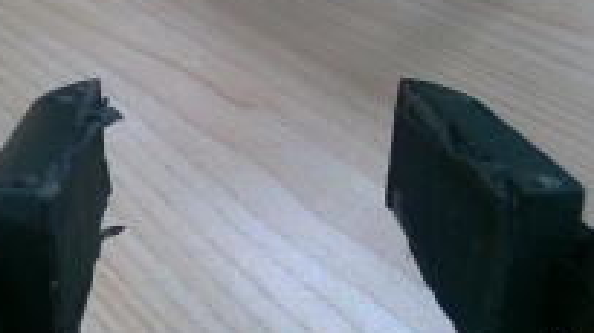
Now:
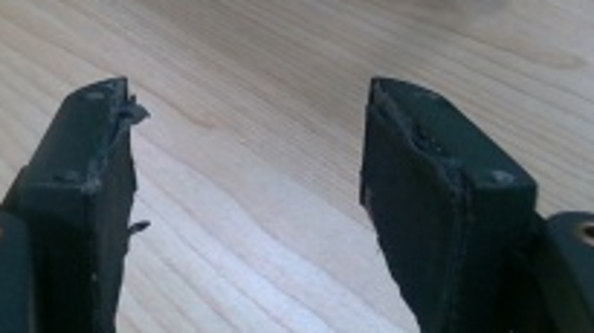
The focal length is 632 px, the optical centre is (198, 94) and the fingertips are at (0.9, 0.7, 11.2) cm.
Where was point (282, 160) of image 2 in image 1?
[325, 139]
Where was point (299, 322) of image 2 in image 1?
[347, 301]
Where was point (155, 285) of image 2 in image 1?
[198, 264]
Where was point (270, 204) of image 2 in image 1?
[314, 182]
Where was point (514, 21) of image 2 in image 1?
out of view
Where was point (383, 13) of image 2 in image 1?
out of view
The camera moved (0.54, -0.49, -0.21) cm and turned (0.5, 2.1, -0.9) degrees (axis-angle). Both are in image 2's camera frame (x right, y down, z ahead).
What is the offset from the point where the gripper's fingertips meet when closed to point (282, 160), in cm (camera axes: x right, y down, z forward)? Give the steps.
In image 1: (325, 139)
Lens distortion: small
Without the rotation = (325, 139) rotated by (-0.5, -2.1, 0.9) degrees = (300, 146)
Disparity in x = 300 - 282 = 18 px
Pixels from centre = 300 - 198 = 102 px
Depth = (focal length * move right - pixels from centre * move ahead) / disparity = (632 * 0.54 - 102 * (-0.21)) / 18 = (341.28 - (-21.42)) / 18 = 362.7 / 18 = 20.1 cm
Right of the camera = (x - centre x) * depth / focal length = (282 - 198) * 20.1 / 632 = 2.7 cm
Down from the camera = (y - centre y) * depth / focal length = (160 - 94) * 20.1 / 632 = 2.1 cm
From the fingertips = (right, down, depth) - fingertips = (2.7, 2.1, 20.1) - (0.9, 0.7, 11.2) = (1.8, 1.4, 8.9) cm
Would the fingertips close on that exact spot? no
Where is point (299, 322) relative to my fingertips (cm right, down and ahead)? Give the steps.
In image 1: (347, 301)
Lens distortion: small
Without the rotation = (347, 301) rotated by (-0.5, -2.1, 0.9) degrees = (320, 308)
Disparity in x = 320 - 299 = 21 px
Pixels from centre = 320 - 198 = 122 px
Depth = (focal length * move right - pixels from centre * move ahead) / disparity = (632 * 0.54 - 122 * (-0.21)) / 21 = (341.28 - (-25.62)) / 21 = 366.9 / 21 = 17.5 cm
Right of the camera = (x - centre x) * depth / focal length = (299 - 198) * 17.5 / 632 = 2.8 cm
Down from the camera = (y - centre y) * depth / focal length = (322 - 94) * 17.5 / 632 = 6.3 cm
From the fingertips = (right, down, depth) - fingertips = (2.8, 6.3, 17.5) - (0.9, 0.7, 11.2) = (1.9, 5.6, 6.3) cm
Would the fingertips close on that exact spot? no
